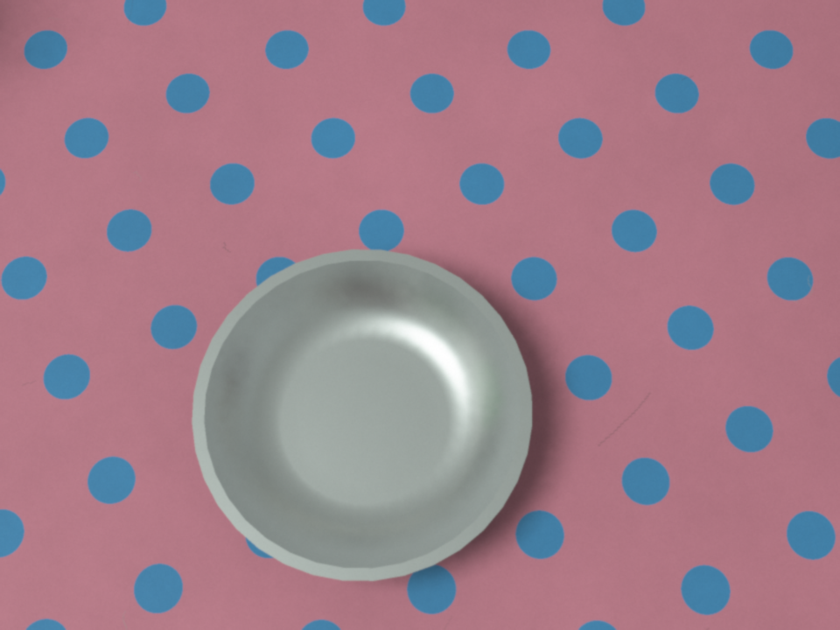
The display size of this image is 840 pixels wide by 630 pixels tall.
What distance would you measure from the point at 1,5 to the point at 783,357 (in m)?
0.24

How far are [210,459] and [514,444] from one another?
74 mm

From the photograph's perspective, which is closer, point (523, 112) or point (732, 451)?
point (732, 451)

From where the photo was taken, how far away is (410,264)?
351 millimetres

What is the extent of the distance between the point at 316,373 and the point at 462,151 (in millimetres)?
75

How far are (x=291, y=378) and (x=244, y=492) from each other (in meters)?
0.03

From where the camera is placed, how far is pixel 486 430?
34.7 cm

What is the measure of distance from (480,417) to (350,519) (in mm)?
42

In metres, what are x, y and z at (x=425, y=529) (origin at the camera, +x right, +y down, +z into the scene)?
(0.001, 0.053, 0.339)

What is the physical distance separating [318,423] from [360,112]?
9.0cm

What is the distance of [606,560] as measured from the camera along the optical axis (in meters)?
0.34

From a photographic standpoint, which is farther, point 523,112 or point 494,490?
point 523,112

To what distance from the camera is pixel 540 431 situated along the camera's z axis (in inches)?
13.98

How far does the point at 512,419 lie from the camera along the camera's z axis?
0.34 meters

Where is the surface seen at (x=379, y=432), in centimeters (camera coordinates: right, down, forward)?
(-1.0, 3.0, 35.1)

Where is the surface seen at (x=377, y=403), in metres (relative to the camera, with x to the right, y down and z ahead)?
(-0.011, 0.023, 0.353)

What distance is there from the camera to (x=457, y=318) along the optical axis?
0.35 meters

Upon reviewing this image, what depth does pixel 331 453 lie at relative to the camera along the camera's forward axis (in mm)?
350

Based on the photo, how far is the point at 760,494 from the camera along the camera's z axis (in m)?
0.35

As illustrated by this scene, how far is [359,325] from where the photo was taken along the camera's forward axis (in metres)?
0.36

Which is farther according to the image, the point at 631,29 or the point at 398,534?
the point at 631,29
